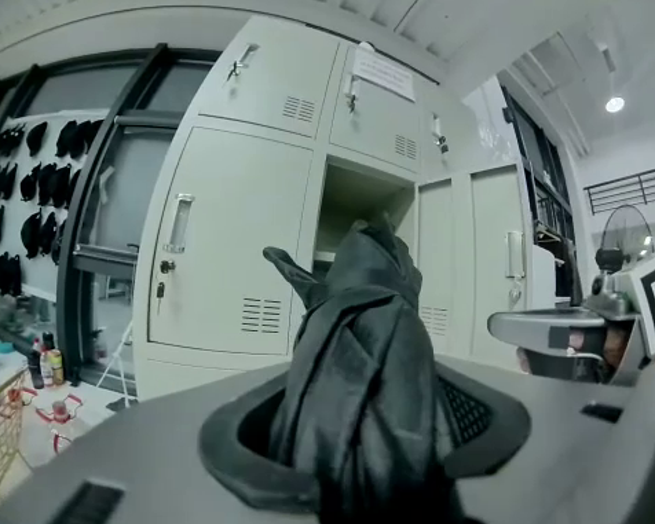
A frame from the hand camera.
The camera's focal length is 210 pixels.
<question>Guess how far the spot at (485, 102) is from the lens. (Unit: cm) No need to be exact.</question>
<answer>Approximately 136 centimetres.</answer>
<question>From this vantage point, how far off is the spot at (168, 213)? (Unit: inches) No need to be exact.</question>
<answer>Approximately 13 inches.</answer>
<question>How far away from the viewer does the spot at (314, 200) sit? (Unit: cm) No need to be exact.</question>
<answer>Approximately 40 centimetres.</answer>
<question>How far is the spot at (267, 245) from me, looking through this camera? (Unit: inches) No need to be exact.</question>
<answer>Approximately 15 inches.</answer>
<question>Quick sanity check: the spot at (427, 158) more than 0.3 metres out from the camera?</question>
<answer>Yep.</answer>
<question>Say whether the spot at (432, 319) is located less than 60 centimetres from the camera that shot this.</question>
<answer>Yep.</answer>
